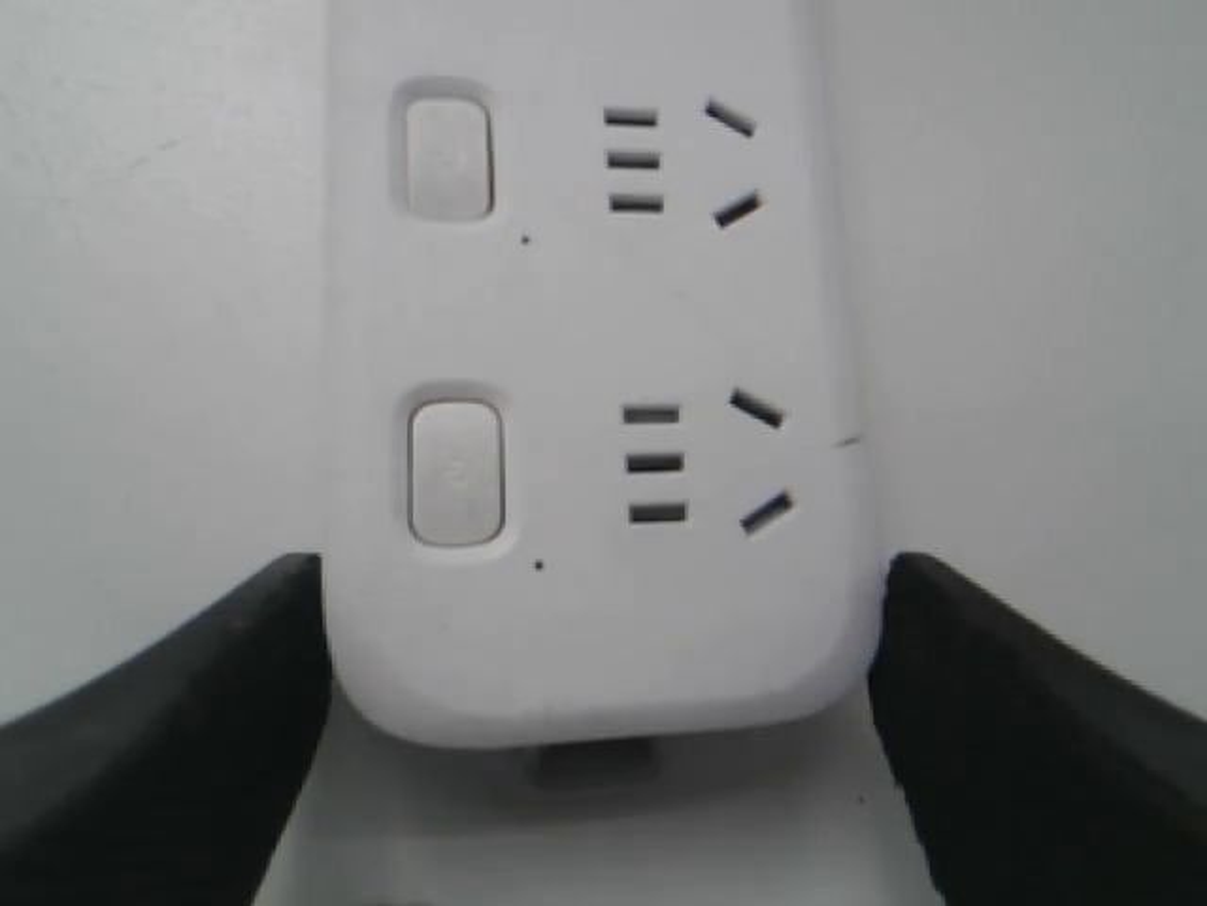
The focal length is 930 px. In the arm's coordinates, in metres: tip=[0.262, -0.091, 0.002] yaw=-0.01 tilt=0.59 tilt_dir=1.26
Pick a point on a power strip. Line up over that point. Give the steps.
Power strip: pixel (600, 514)
Going straight down, the gripper lands at: (613, 658)
Gap right in the image ≈ -0.003 m
Gap up in the image ≈ 0.018 m
Image right, in the arm's axes = (cos(yaw), sin(yaw)) = (cos(-0.01), sin(-0.01)) = (1.000, -0.010)
Image up, in the arm's axes = (-sin(yaw), cos(yaw)) = (0.010, 1.000)
Move = gap right × image right + gap up × image up = -0.003 × (1.000, -0.010) + 0.018 × (0.010, 1.000) = (-0.003, 0.018) m
Target = tip + move = (0.262, -0.091) + (-0.003, 0.018) = (0.259, -0.073) m
Length of the move = √((-0.003)² + 0.018²) = 0.018 m
Already lined up (within 0.02 m)? 0.018 < 0.02, so yes
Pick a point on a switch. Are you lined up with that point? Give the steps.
Switch: pixel (455, 435)
Going straight down, the gripper lands at: (613, 658)
Gap right in the image ≈ -0.021 m
Gap up in the image ≈ 0.028 m
Image right, in the arm's axes = (cos(yaw), sin(yaw)) = (cos(-0.01), sin(-0.01)) = (1.000, -0.010)
Image up, in the arm's axes = (-sin(yaw), cos(yaw)) = (0.010, 1.000)
Move = gap right × image right + gap up × image up = -0.021 × (1.000, -0.010) + 0.028 × (0.010, 1.000) = (-0.021, 0.028) m
Target = tip + move = (0.262, -0.091) + (-0.021, 0.028) = (0.241, -0.063) m
Length of the move = √((-0.021)² + 0.028²) = 0.035 m
Lined up (within 0.02 m)? 0.035 ≥ 0.02, so no
